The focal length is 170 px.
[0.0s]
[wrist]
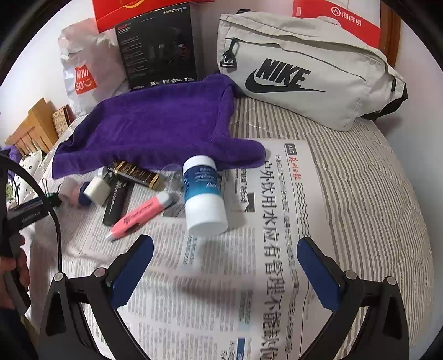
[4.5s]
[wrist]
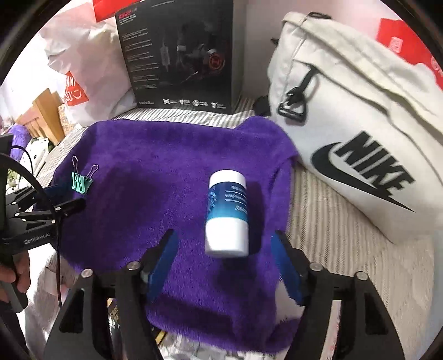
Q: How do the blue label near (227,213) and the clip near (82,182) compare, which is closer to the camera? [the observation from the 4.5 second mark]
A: Closer: the blue label
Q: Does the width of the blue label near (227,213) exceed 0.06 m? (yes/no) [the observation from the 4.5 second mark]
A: no
